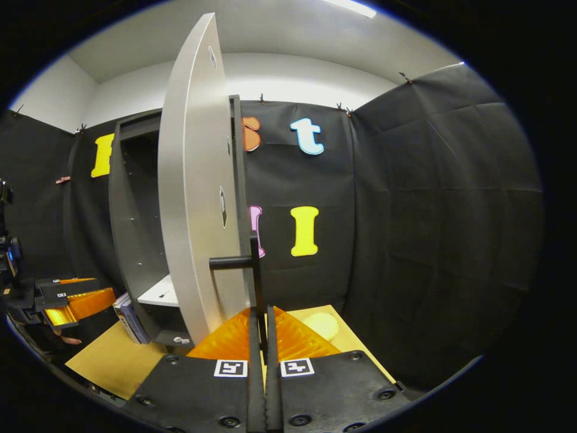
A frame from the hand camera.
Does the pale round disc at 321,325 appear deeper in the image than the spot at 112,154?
Yes

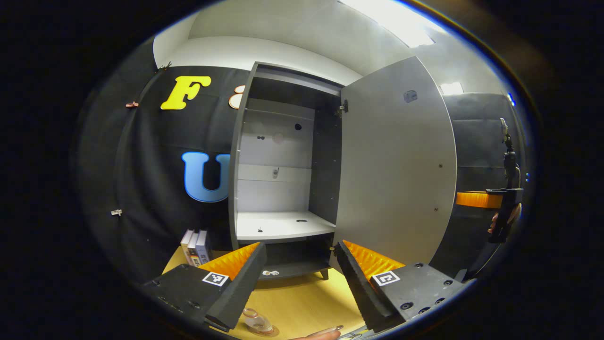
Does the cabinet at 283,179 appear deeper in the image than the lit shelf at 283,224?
Yes

